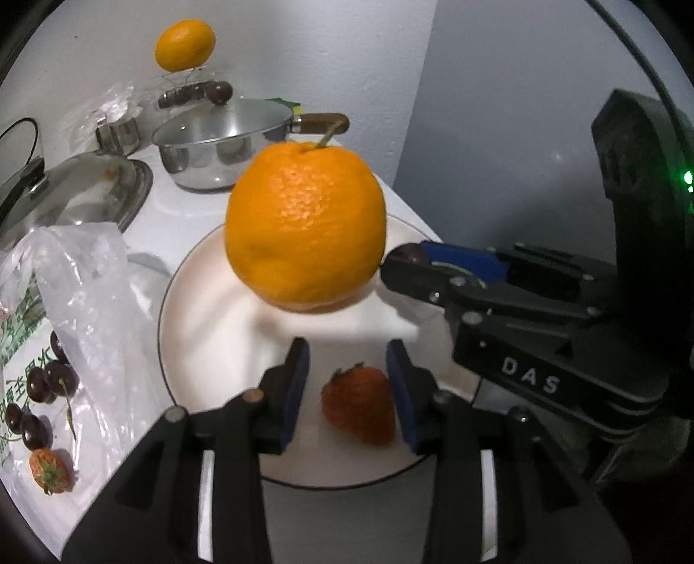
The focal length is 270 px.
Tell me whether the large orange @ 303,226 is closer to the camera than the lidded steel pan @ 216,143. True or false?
true
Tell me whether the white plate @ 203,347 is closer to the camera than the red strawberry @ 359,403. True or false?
false
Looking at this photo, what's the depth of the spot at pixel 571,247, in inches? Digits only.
9.5
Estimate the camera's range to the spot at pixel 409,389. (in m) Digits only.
0.083
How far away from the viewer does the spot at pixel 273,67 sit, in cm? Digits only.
39.8
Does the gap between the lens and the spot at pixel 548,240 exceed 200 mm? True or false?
true
